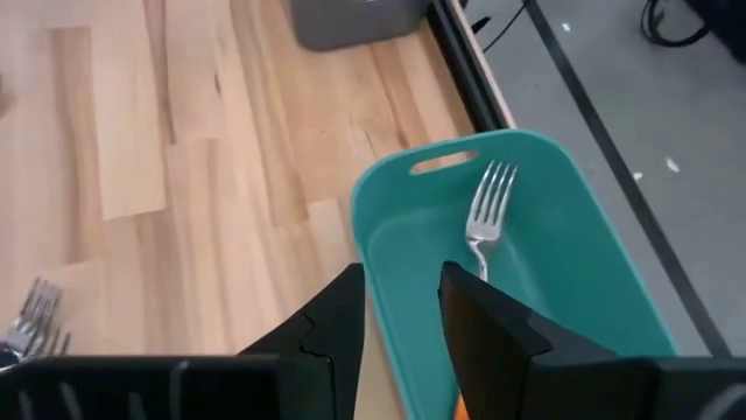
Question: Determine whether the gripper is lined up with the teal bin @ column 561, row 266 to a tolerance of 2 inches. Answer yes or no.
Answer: no

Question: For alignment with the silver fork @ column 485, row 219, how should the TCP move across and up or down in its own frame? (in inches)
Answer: You'd move 2.8 inches to the right and 1.7 inches down.

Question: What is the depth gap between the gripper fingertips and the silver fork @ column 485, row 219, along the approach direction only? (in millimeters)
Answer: About 154 millimeters along the axis.

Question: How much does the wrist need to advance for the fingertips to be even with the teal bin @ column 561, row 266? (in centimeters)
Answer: 13.1 centimeters more.

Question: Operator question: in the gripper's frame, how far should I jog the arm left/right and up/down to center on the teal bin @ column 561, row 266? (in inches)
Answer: In the gripper's frame, pointing the fingers straight at the teal bin @ column 561, row 266 calls for a shift of 4.7 inches to the right and 2.7 inches down.

